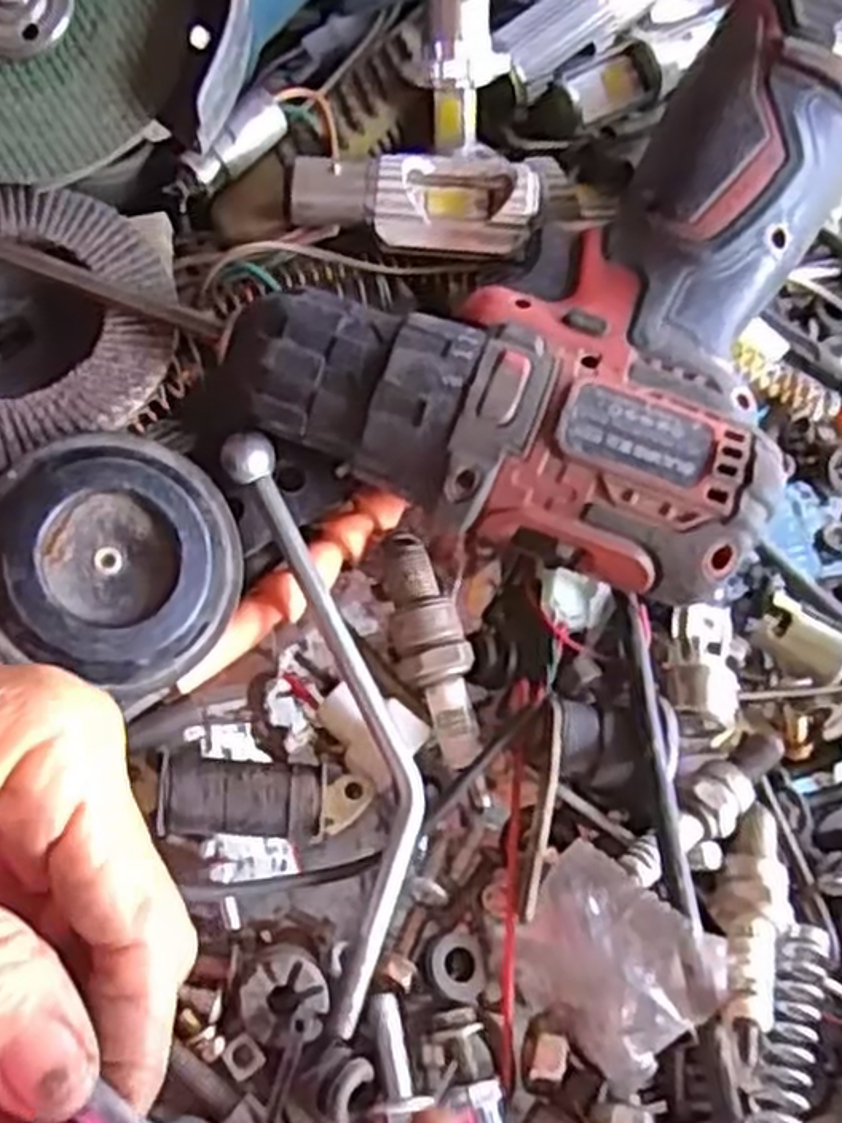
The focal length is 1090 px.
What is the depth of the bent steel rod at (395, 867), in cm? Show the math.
Edge pixels: (239, 432), (353, 1032)
Physical span ≈ 16.0 cm
Span in the image = √((353 − 239)² + (1032 − 432)²) = 611 px
Distance from the camera = focal length × physical span ÷ span in the image = 1090 × 16.0 ÷ 611 = 28.5 cm
